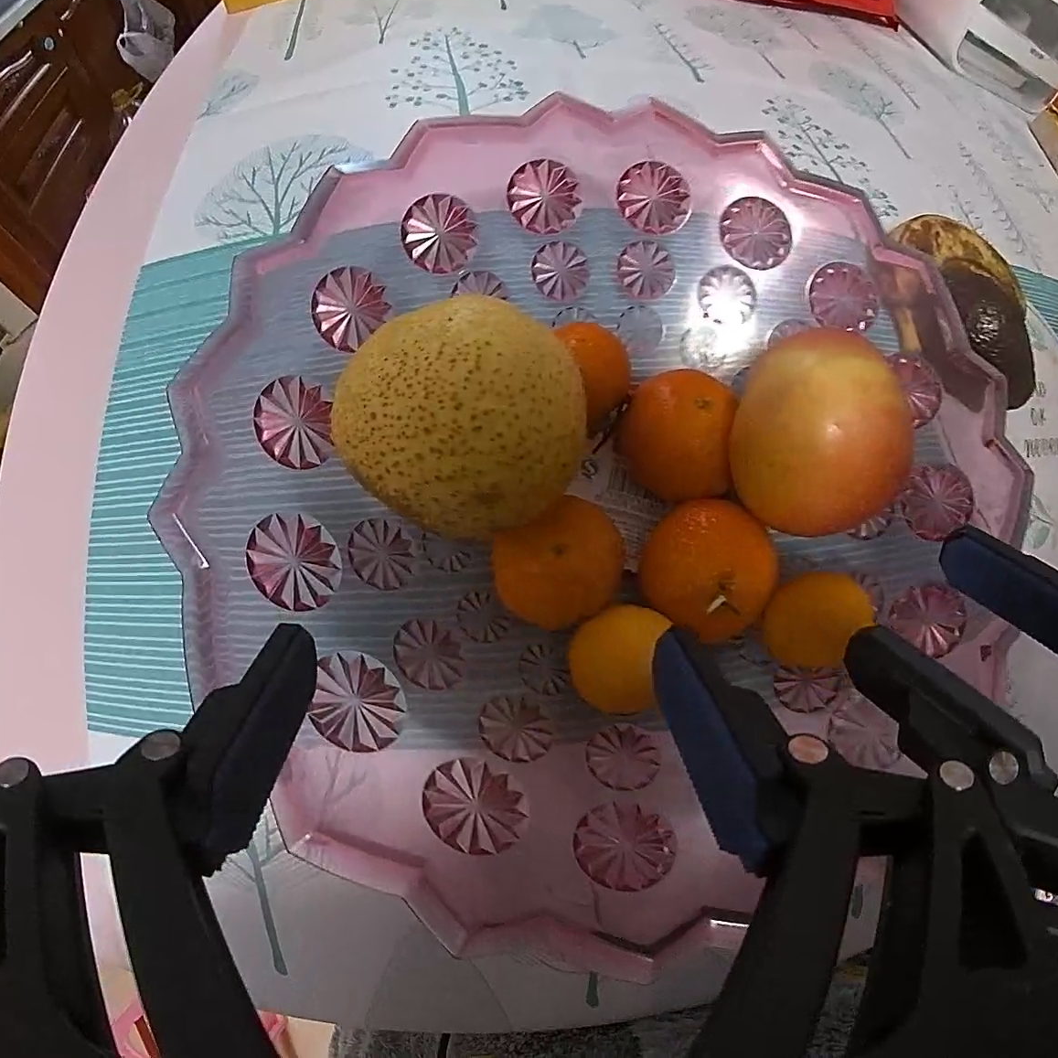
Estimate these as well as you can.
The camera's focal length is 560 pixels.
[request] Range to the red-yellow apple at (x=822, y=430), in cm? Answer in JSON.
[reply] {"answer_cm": 12.9}
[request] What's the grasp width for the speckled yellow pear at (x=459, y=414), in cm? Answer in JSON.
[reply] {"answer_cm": 6.1}
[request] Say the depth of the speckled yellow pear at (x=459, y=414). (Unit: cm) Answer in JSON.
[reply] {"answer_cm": 11.8}
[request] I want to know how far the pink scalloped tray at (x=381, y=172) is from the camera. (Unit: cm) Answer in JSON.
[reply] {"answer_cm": 17.0}
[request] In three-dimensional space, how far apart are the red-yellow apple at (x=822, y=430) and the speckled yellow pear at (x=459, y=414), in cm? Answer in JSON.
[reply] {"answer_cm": 9.6}
